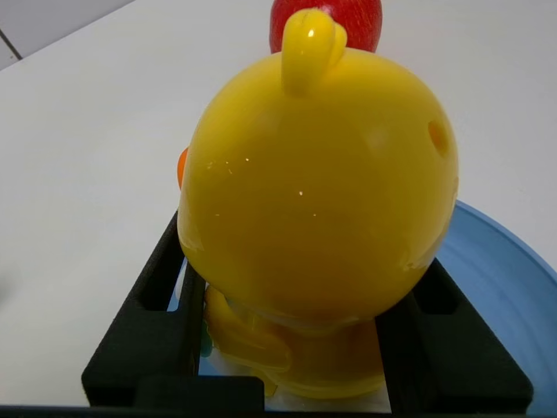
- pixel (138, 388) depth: 64 millimetres.
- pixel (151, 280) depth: 91 millimetres.
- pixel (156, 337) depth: 77 millimetres.
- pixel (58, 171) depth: 269 millimetres.
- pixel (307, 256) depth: 76 millimetres.
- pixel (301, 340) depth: 102 millimetres.
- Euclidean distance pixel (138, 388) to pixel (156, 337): 14 millimetres.
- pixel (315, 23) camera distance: 74 millimetres.
